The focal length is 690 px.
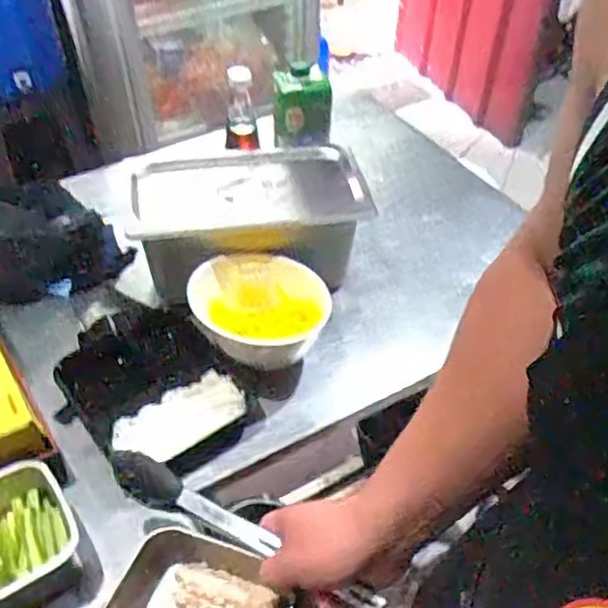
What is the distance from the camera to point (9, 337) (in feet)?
3.073

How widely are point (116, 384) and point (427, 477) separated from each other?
42.2cm

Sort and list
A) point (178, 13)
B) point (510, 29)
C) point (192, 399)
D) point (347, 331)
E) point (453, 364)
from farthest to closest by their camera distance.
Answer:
1. point (510, 29)
2. point (178, 13)
3. point (347, 331)
4. point (192, 399)
5. point (453, 364)

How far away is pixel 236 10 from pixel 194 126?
432mm

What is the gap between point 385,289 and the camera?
1.001 m

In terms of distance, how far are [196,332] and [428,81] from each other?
220.3cm

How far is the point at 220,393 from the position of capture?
2.735ft

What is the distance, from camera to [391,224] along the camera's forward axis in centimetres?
109.0

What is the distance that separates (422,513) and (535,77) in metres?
2.329

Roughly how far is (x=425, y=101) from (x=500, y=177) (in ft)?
1.390

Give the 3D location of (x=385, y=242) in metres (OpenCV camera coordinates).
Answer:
(0.124, -0.092, 1.062)

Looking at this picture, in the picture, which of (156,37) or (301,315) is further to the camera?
(156,37)

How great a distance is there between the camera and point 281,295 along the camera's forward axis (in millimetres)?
855

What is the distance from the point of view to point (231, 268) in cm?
87.4

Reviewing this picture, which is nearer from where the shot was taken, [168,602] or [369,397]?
[168,602]

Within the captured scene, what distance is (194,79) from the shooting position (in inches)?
80.21

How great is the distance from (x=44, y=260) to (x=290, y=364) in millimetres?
375

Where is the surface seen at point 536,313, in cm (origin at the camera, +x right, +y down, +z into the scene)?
(17.2, 0.8, 51.0)

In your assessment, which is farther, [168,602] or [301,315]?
[301,315]

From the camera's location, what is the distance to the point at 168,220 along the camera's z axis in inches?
34.43

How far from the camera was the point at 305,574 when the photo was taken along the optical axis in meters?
0.532

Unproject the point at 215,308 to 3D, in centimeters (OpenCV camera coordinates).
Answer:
(-10.5, 0.7, 82.2)

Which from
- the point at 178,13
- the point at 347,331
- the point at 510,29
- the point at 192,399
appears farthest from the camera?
the point at 510,29
